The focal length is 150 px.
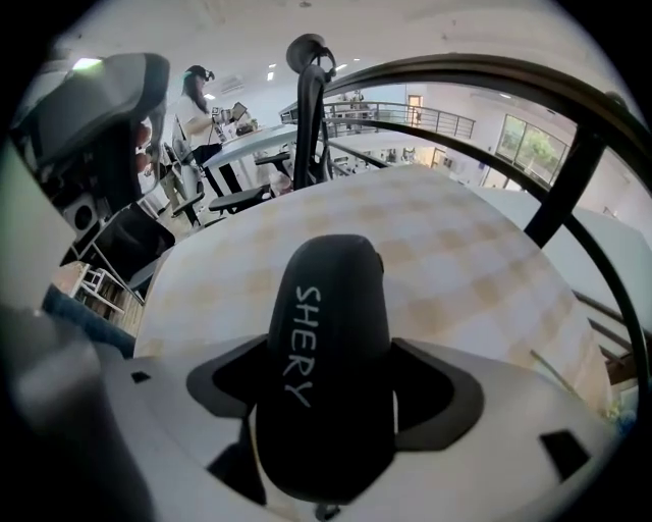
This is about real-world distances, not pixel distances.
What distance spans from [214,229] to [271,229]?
0.432 ft

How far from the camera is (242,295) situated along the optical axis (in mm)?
147

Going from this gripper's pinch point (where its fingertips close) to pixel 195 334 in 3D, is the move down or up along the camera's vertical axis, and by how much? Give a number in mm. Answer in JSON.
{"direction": "down", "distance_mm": 25}

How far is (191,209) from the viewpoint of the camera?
0.690 m

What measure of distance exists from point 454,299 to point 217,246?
0.996 ft

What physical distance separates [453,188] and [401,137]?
6024 millimetres

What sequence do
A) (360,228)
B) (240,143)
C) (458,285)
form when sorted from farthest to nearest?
(240,143)
(360,228)
(458,285)

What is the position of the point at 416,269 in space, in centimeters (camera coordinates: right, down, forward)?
(8.3, 0.7, 13.5)

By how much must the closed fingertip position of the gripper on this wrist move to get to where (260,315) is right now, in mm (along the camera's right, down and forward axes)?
(-57, -4, 25)

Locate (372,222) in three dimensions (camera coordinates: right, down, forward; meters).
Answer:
(0.053, -0.049, 0.180)

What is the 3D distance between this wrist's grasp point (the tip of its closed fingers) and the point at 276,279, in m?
0.075

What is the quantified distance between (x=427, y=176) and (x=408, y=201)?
11.2cm

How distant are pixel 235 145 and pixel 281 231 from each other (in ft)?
5.063

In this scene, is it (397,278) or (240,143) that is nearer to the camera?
(397,278)

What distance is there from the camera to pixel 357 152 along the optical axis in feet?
2.536

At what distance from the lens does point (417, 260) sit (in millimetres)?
140

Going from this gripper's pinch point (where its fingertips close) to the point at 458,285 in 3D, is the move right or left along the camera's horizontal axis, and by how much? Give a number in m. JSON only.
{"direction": "right", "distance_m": 0.128}

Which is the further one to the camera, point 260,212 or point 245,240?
point 260,212

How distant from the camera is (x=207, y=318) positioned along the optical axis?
0.136m

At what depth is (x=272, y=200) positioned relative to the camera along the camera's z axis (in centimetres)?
25.5

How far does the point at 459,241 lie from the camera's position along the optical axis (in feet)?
0.475

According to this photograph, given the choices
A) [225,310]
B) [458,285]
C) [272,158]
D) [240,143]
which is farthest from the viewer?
[240,143]

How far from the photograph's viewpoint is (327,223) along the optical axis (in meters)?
0.191

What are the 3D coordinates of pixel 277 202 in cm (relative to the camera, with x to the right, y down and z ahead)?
(-8.9, -10.4, 24.6)

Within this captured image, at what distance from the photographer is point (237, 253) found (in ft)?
0.612

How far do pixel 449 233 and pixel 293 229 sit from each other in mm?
193

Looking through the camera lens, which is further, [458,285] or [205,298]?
[205,298]
